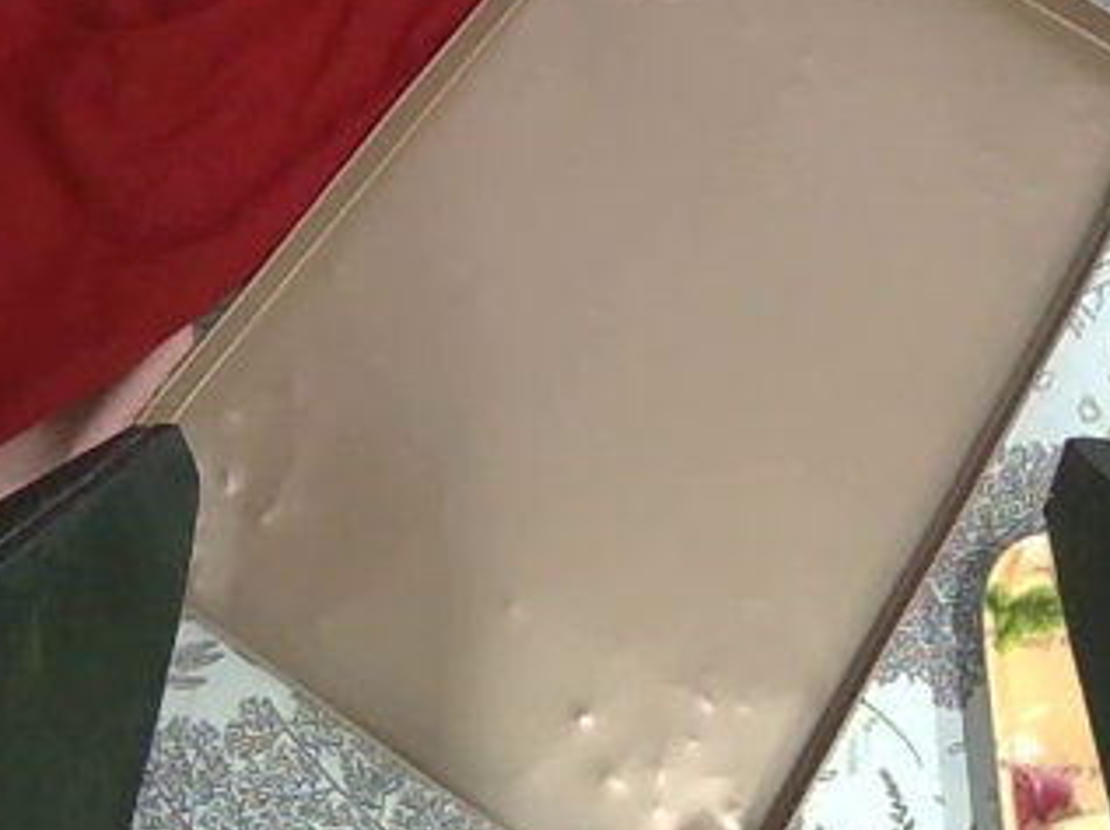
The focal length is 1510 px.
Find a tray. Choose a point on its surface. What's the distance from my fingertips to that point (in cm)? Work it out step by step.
Where the fingertips would meet: at (630, 466), depth ≈ 14.9 cm
Tray: at (597, 397), depth ≈ 43.8 cm
Ahead = object depth - fingertip depth = 43.8 - 14.9 = 28.9 cm
Right of the fingertips ≈ -1.4 cm
Down from the fingertips ≈ 1.6 cm
Total distance = √(ahead² + right² + down²) = √(28.9² + (-1.4)² + 1.6²) = 29.0 cm
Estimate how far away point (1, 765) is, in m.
0.104
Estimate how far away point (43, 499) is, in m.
0.120
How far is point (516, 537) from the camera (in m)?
0.419
